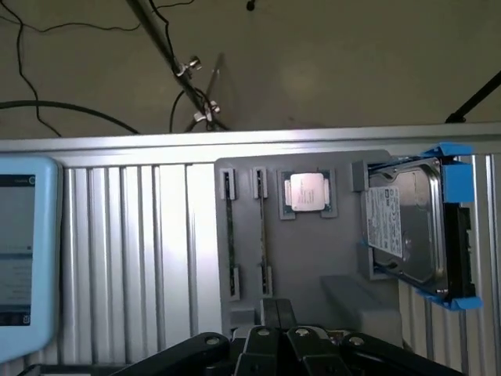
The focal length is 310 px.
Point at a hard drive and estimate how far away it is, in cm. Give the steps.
Position in the image: (416, 234)
Endpoints: (409, 160), (424, 290)
Size in pixels = sqrt((424 - 409)**2 + (290 - 160)**2) = 131 px
Physical size ~ 10.3 cm
Distance from the camera = focal length * physical size / size in pixels = 310 * 10.3 / 131 = 24.4 cm
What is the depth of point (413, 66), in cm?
123.7
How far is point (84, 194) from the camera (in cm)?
36.8
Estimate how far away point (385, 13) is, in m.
1.250
